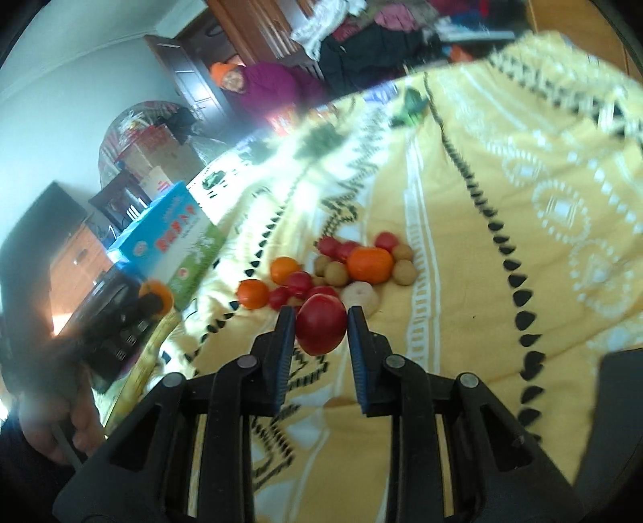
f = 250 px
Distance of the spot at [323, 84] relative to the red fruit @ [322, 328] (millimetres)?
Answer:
1530 mm
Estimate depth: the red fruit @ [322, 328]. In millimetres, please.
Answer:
109 mm
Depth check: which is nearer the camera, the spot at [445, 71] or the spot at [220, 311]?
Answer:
the spot at [220, 311]
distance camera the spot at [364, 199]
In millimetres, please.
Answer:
335 mm
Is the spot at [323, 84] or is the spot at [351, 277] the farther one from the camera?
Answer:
the spot at [323, 84]
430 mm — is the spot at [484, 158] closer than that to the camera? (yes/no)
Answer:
yes
